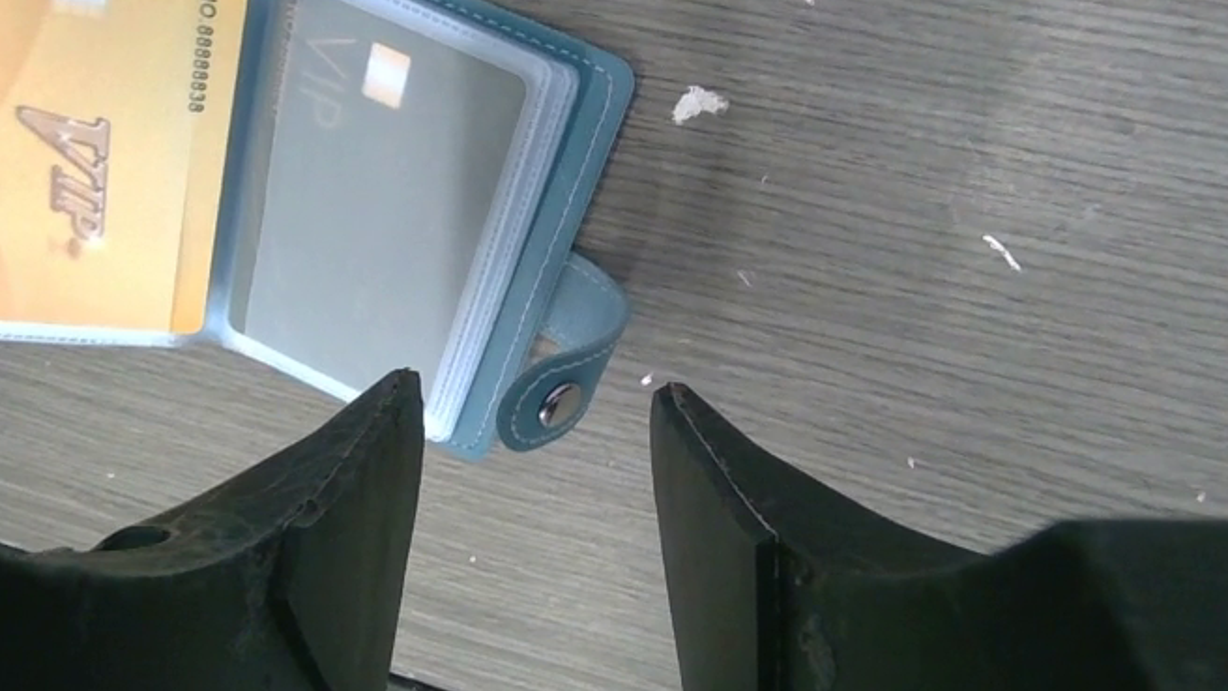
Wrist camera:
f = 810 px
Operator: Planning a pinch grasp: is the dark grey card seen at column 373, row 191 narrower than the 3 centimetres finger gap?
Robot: No.
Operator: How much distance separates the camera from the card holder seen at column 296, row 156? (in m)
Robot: Roughly 0.17 metres.
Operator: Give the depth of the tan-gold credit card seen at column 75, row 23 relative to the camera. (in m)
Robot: Roughly 0.15 metres.
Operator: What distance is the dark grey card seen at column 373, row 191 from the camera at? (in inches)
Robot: Roughly 7 inches.
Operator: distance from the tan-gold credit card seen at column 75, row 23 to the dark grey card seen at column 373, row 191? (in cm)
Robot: Roughly 6 centimetres.
